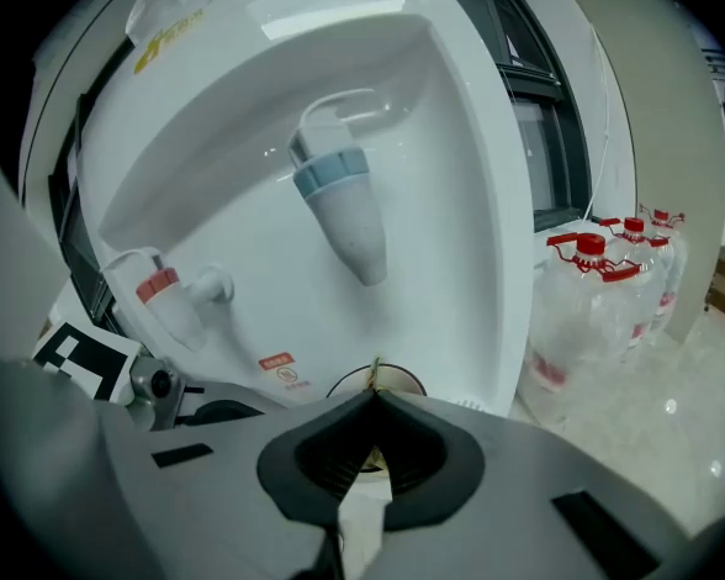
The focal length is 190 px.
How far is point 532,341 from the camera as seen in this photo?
0.349 m

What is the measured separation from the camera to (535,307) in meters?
0.355

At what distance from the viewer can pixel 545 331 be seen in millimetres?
307

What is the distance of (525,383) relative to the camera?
394 millimetres

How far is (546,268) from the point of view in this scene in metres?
0.390

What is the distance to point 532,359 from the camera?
359 millimetres

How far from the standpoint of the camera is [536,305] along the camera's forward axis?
354mm
